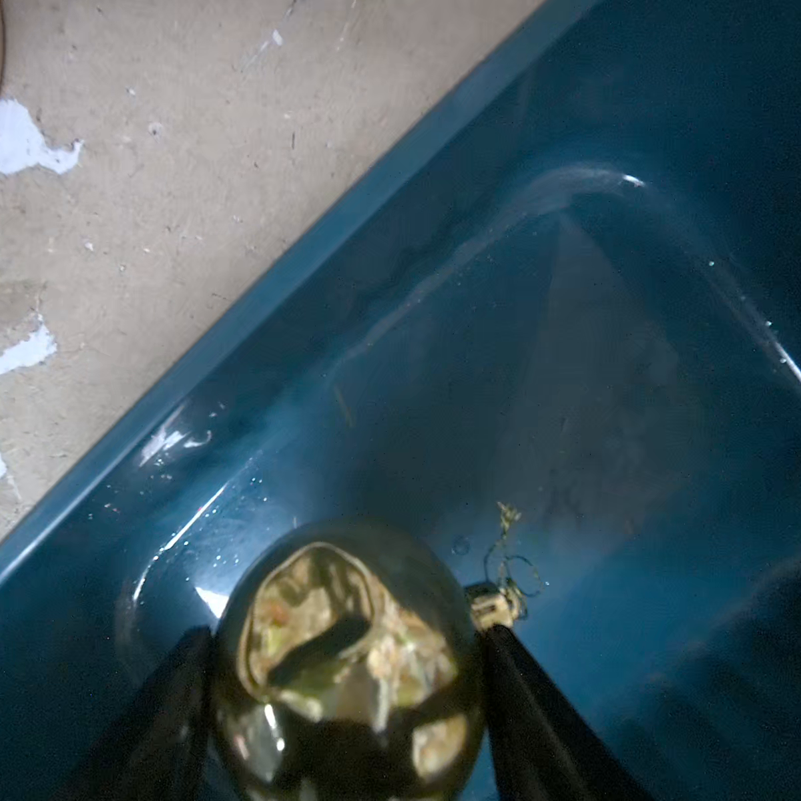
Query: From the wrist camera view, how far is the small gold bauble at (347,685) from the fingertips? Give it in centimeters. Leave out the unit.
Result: 2.2
